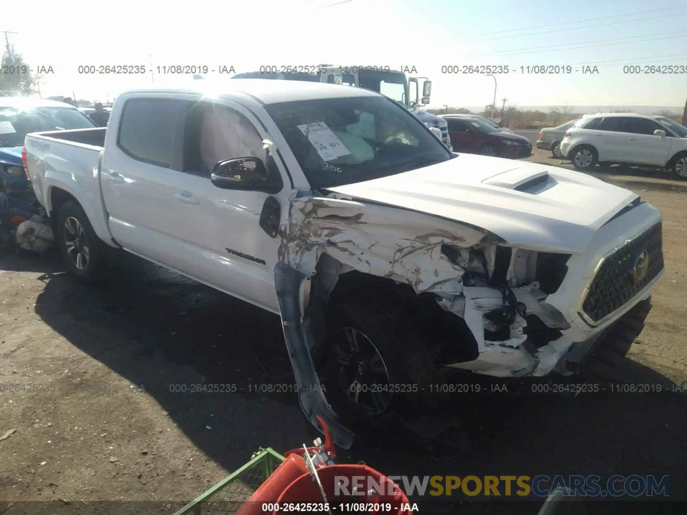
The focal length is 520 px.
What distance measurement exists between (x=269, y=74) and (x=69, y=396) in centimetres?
1120

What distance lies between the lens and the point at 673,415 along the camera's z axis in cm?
321

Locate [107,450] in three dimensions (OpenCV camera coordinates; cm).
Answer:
(-136, 111, 301)

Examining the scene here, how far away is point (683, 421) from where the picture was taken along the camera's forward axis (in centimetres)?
317

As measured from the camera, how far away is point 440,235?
244cm

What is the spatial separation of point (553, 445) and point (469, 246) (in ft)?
4.69

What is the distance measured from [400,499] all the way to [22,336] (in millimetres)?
3787

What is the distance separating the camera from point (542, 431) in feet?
10.3

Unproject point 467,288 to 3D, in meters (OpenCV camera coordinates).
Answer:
(0.58, 0.15, 2.44)

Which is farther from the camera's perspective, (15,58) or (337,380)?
(15,58)

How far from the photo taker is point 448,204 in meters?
2.63

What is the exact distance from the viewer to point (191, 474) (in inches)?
111

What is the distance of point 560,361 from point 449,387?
1.86 feet

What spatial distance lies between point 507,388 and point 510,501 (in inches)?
32.5

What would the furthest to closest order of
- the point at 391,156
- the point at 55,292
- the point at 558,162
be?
the point at 558,162 > the point at 55,292 > the point at 391,156

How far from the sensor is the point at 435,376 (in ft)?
8.50

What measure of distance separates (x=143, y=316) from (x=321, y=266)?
92.2 inches

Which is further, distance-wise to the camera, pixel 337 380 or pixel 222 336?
pixel 222 336

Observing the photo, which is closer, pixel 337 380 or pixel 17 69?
pixel 337 380

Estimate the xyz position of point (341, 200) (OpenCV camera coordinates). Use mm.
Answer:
(-11, -305, 2803)

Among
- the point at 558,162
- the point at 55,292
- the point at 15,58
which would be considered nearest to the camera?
the point at 55,292

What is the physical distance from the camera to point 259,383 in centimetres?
366

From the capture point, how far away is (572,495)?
175cm
